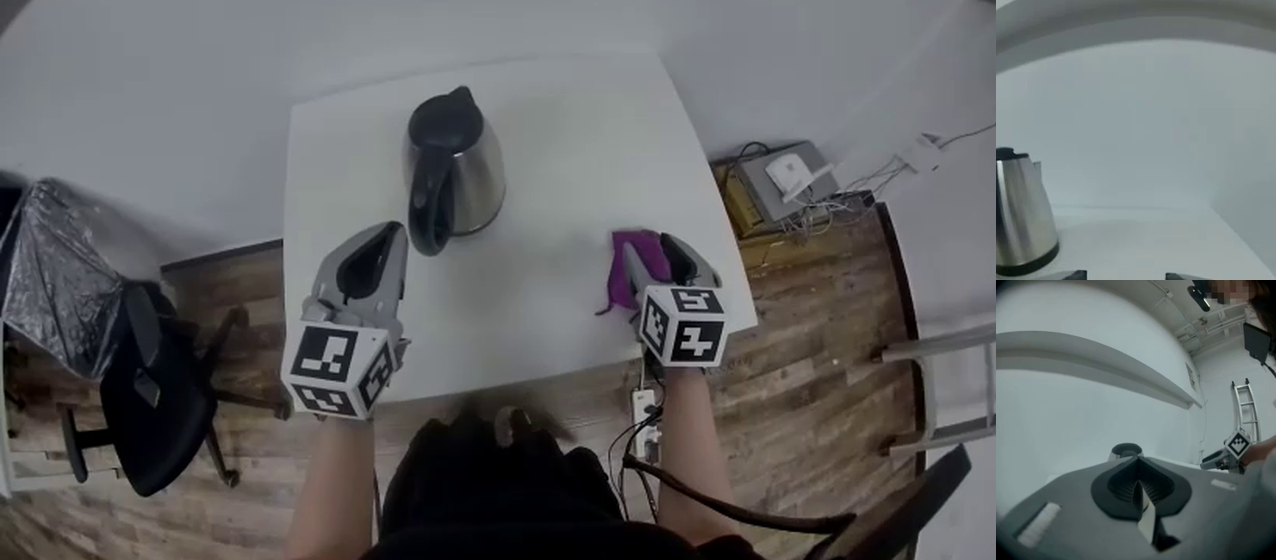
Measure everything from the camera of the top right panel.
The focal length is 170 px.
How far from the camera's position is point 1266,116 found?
1.630ft

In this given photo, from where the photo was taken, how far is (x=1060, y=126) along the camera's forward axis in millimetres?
543

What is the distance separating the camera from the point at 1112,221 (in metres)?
0.416

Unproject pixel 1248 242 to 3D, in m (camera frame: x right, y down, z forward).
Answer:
(0.426, 0.340, 0.472)

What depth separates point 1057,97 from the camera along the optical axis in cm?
54.9

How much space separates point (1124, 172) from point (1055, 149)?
0.250 metres

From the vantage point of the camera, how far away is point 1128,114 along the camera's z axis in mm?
528

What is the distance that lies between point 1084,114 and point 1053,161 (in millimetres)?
192

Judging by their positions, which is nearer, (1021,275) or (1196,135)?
(1021,275)

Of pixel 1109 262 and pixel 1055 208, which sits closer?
pixel 1109 262

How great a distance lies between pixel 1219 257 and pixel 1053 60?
73.9cm

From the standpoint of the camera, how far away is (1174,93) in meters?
0.522

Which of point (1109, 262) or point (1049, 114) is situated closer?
point (1109, 262)

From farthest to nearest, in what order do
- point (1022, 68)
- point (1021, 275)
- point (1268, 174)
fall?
point (1022, 68)
point (1268, 174)
point (1021, 275)

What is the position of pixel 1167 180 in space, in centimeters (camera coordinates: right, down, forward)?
(10.0, 12.3, 50.9)

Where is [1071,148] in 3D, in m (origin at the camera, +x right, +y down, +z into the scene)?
(-0.210, 0.021, 0.537)

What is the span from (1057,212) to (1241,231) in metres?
0.650

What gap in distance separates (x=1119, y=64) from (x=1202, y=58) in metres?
0.253

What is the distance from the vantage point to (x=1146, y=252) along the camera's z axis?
274 millimetres

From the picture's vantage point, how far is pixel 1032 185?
25.0cm

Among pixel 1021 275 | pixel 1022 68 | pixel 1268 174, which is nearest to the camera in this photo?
pixel 1021 275

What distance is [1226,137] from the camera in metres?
0.503

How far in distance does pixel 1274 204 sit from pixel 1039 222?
0.706 metres
